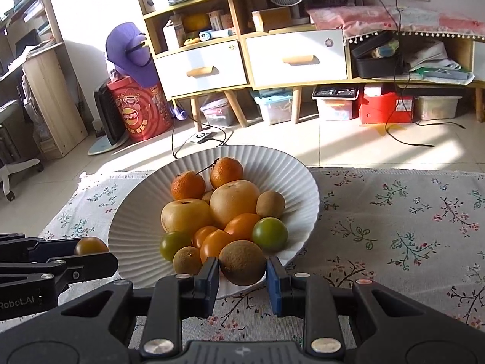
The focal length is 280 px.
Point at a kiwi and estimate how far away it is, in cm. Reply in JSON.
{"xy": [270, 202], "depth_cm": 24.0}
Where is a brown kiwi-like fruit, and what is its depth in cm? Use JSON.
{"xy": [186, 262], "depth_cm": 20.8}
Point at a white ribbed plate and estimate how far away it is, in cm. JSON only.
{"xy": [135, 231], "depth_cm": 26.8}
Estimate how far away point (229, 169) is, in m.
0.283
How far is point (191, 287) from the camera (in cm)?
9.8
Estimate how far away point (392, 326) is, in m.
0.058
